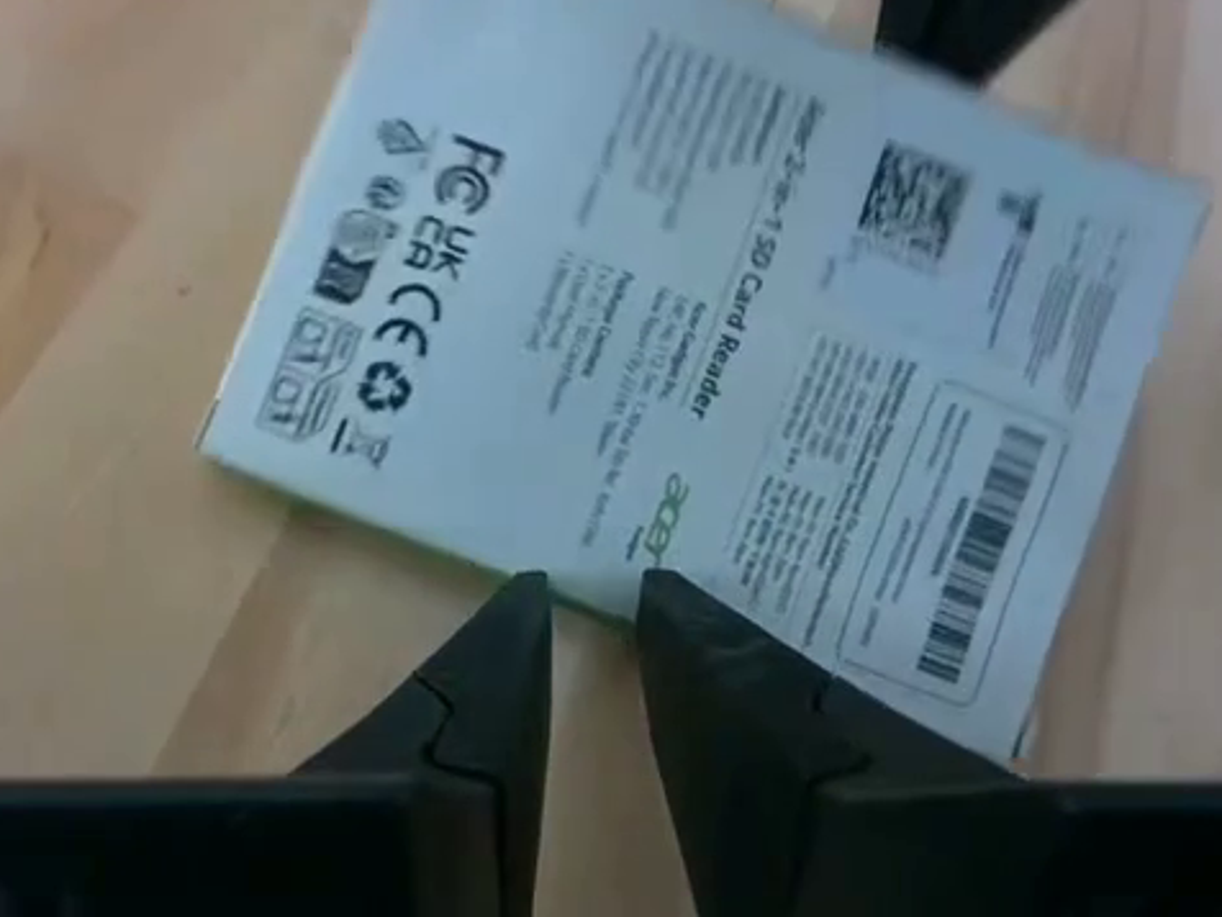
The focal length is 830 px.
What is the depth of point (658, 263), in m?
0.108
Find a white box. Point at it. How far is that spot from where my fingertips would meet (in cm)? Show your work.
Where the fingertips would meet: at (600, 608), depth ≈ 11.0 cm
White box: at (707, 317), depth ≈ 10.9 cm
Ahead = object depth - fingertip depth = 10.9 - 11.0 = -0.1 cm
Right of the fingertips ≈ 1.4 cm
Down from the fingertips ≈ -3.8 cm
Total distance = sqrt(ahead^2 + right^2 + down^2) = sqrt((-0.1)^2 + 1.4^2 + (-3.8)^2) = 4.1 cm
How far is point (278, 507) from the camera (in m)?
0.114
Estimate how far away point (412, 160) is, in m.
0.106
